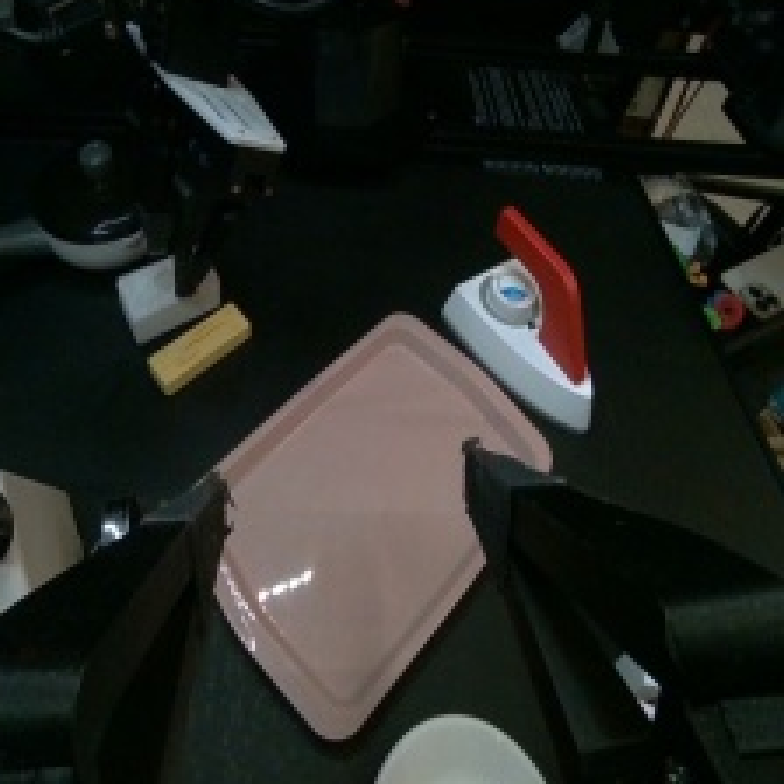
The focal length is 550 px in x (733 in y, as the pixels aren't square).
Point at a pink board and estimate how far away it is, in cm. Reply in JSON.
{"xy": [379, 439], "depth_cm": 39.0}
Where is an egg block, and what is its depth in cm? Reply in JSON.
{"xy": [197, 351], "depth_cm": 41.5}
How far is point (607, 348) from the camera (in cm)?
44.9
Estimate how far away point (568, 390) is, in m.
0.391
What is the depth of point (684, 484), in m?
0.388
